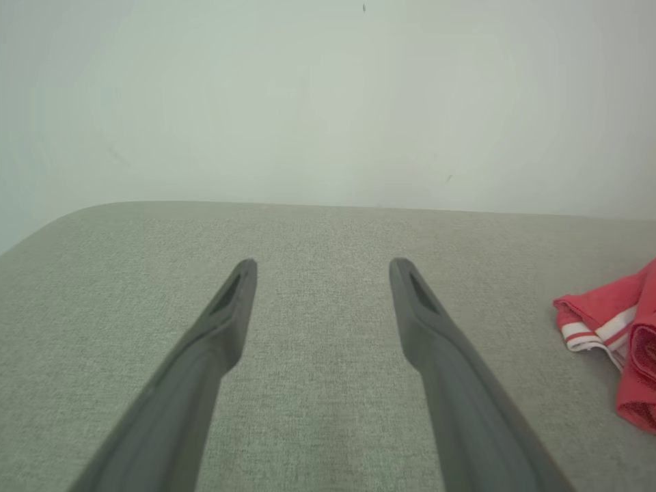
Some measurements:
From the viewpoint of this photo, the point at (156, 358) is 21.2 cm away.
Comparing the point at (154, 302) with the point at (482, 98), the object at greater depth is the point at (482, 98).
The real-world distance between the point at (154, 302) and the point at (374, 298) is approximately 17.7 cm.
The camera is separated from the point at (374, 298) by 26.8 cm.
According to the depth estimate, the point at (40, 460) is 15.6 cm from the camera.
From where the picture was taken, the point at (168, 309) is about 25.0 cm away.
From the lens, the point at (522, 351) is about 23.2 cm away.
